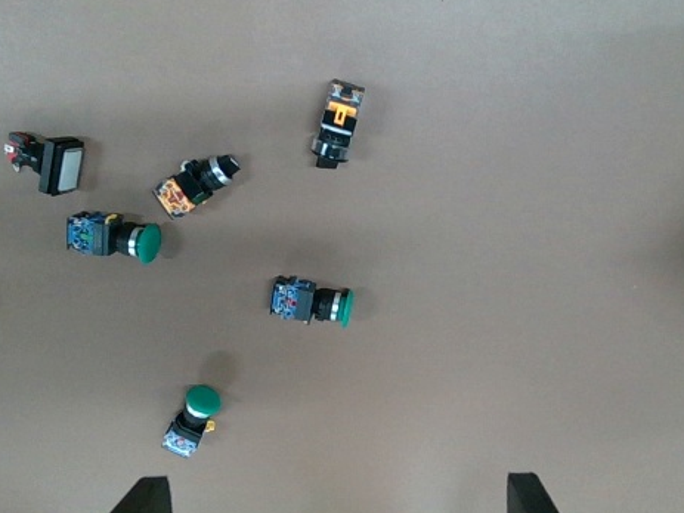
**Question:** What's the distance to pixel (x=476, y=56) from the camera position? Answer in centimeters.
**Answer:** 50.2 cm.

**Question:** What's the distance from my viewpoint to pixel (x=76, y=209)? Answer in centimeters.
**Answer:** Somewhere near 56.9 cm.

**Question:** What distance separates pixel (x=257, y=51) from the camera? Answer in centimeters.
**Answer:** The depth is 51.2 cm.

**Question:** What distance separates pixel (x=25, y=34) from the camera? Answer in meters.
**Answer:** It's roughly 0.519 m from the lens.

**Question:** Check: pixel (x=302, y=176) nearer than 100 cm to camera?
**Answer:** yes

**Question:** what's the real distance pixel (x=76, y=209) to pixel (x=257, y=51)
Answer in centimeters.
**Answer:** Approximately 23.4 cm.

